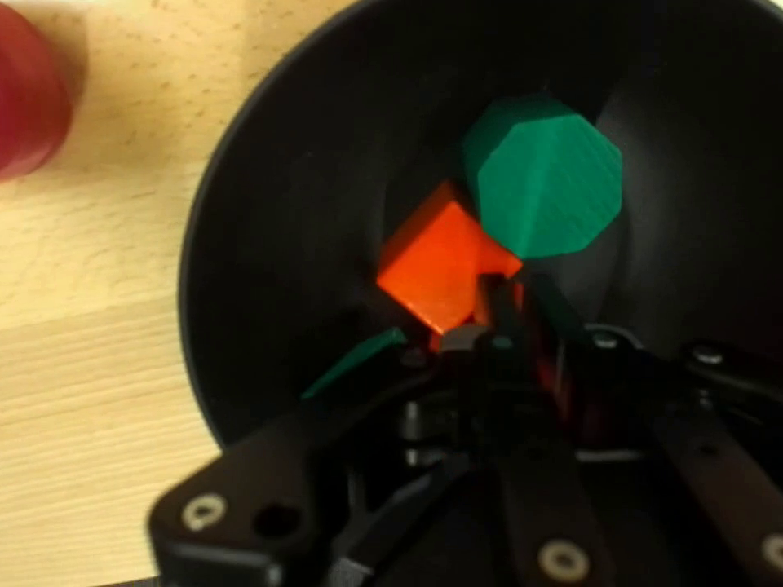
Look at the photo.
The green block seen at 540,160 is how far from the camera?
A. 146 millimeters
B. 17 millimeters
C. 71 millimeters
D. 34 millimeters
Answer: A.
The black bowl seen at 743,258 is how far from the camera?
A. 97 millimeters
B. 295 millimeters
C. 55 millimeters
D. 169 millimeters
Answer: D.
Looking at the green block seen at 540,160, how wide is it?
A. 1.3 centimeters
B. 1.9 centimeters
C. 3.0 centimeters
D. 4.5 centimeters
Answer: D.
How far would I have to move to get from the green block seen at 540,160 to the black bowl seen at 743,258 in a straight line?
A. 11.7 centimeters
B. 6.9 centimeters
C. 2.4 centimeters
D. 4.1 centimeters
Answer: B.
